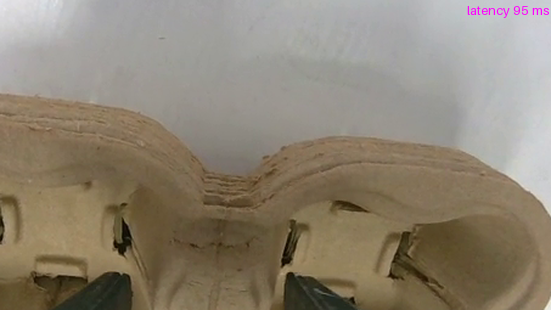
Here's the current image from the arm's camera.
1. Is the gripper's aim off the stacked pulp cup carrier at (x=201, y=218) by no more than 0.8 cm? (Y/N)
N
